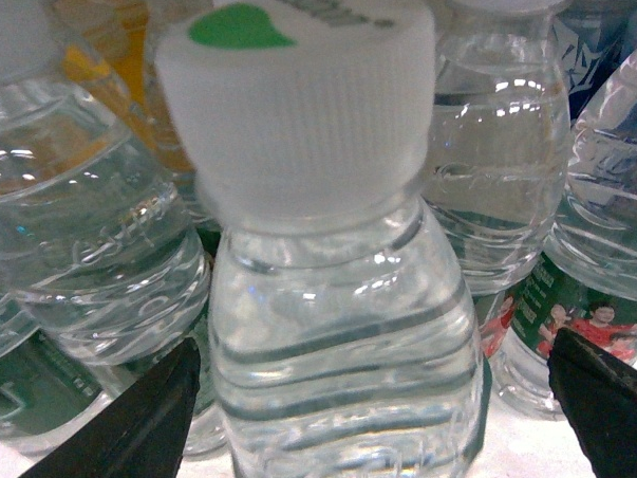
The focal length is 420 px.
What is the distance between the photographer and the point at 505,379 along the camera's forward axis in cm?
22.1

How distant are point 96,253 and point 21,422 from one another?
11.0 cm

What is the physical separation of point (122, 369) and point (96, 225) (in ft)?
0.19

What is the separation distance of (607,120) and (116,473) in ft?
0.53

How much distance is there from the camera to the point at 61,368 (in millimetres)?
180

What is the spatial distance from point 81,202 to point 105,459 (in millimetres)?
78

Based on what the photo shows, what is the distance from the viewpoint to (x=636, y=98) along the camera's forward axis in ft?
0.42

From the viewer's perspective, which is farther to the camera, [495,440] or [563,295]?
[495,440]

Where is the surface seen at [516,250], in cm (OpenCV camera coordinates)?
(7.0, 0.4, 14.7)

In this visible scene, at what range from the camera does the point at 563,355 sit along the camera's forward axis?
0.09m

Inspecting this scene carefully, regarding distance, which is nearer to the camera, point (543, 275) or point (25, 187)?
point (25, 187)

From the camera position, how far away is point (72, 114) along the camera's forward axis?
0.12 m

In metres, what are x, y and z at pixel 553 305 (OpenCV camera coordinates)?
(0.099, 0.028, 0.174)

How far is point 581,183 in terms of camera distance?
14.2 cm

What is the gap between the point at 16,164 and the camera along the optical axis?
0.385 feet

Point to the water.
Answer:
(336, 339)

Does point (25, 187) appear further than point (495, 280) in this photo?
No

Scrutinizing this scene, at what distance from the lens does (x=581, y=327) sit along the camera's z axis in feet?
0.55
